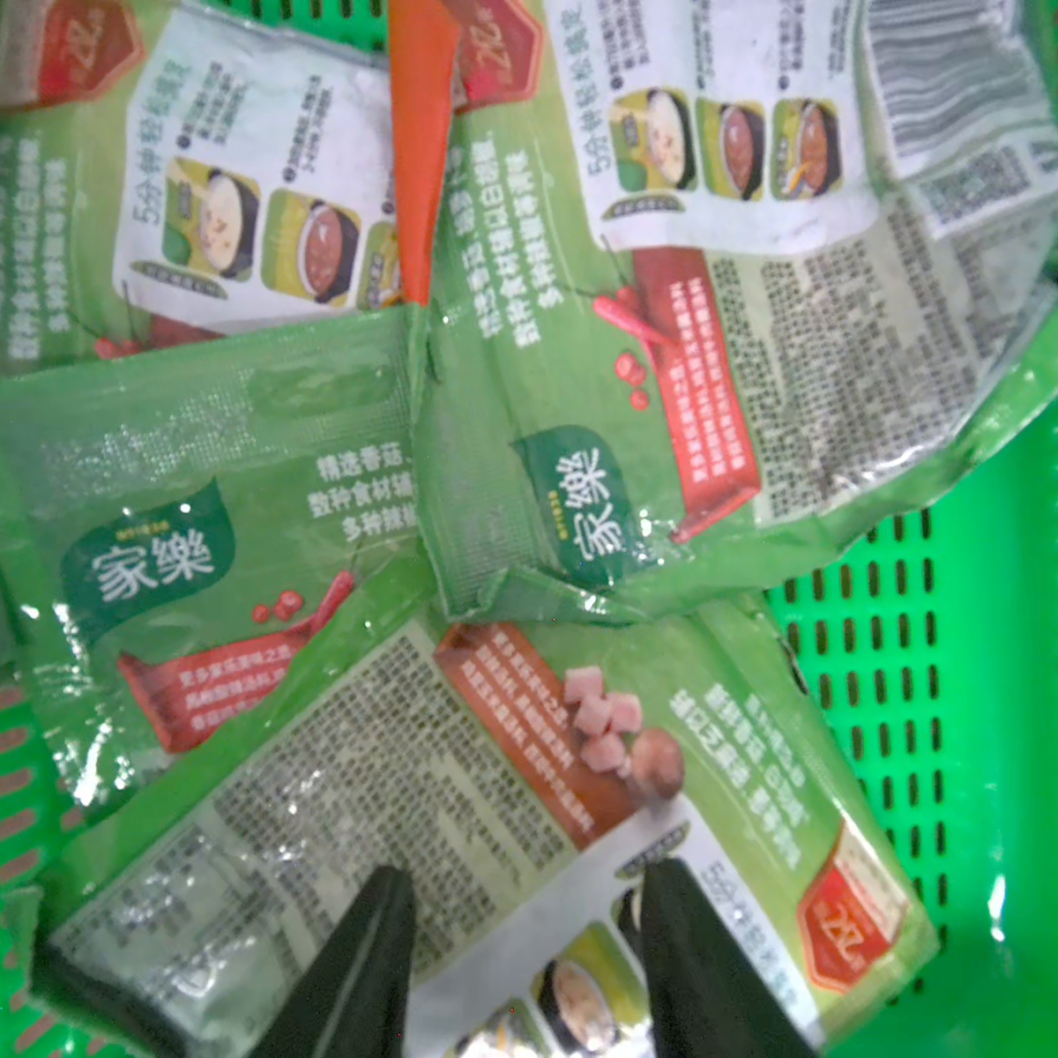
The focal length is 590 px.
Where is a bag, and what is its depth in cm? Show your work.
Position in the image: (413, 758)
Endpoints: (122, 808), (868, 808)
Size in the image = 868 - 122 = 746 px
True size ≈ 14.2 cm
Depth = focal length * true size / size in the image = 590 * 14.2 / 746 = 11.2 cm
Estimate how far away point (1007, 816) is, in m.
0.139
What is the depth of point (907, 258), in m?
0.110
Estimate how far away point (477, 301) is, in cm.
10.6
